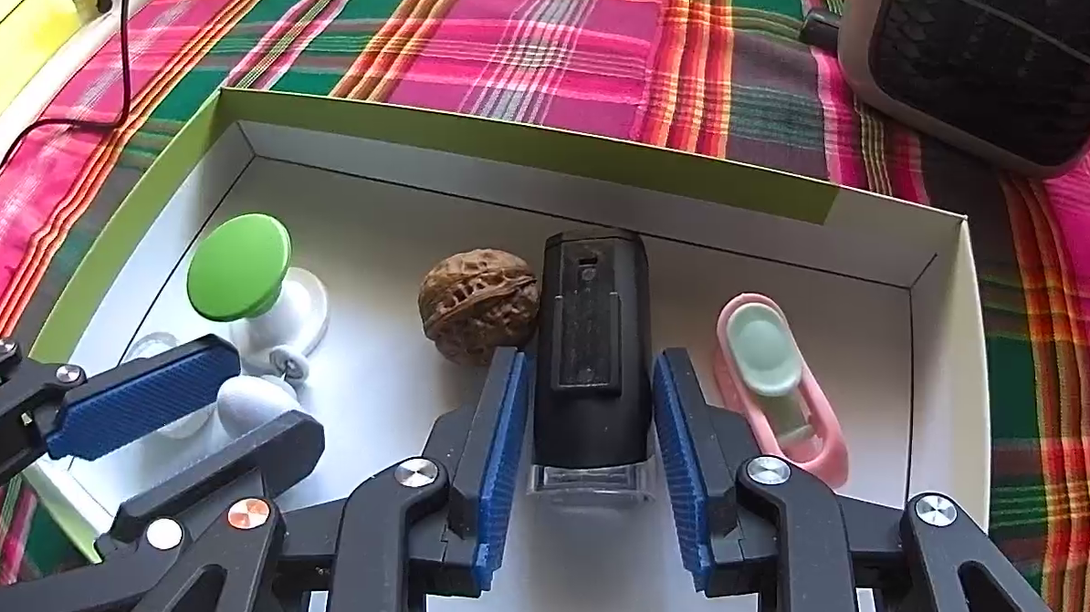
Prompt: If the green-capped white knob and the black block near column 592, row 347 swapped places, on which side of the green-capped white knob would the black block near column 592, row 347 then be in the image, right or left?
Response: Left.

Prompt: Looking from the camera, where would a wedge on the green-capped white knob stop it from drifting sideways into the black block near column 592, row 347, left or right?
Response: Right.

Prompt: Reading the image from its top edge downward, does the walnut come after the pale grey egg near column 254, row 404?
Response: No.

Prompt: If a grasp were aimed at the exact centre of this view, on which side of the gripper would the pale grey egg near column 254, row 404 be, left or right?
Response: Left.

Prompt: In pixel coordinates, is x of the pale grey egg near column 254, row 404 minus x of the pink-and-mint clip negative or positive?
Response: Negative.

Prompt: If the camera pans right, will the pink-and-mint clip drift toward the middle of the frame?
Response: Yes.

